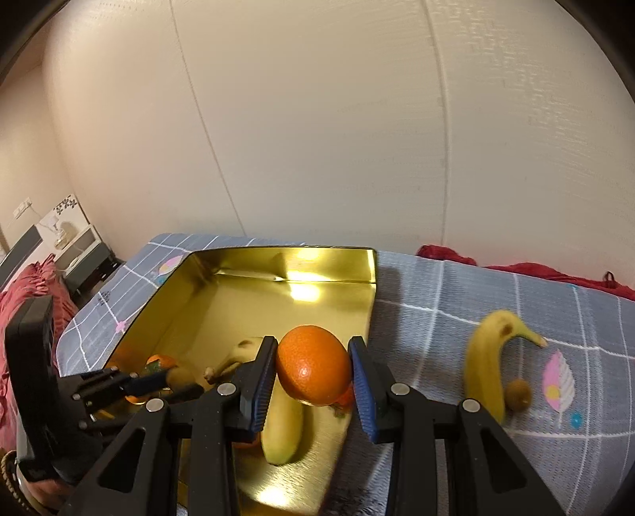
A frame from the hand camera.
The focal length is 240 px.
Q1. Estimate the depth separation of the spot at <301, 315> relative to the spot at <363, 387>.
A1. The gap is 18.2 cm.

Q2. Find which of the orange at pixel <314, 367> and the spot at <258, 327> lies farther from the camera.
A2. I think the spot at <258, 327>.

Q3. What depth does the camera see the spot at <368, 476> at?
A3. About 13.0 cm from the camera.

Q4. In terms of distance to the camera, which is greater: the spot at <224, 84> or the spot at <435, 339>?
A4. The spot at <224, 84> is deeper.

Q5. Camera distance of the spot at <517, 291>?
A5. 21.1 cm from the camera.

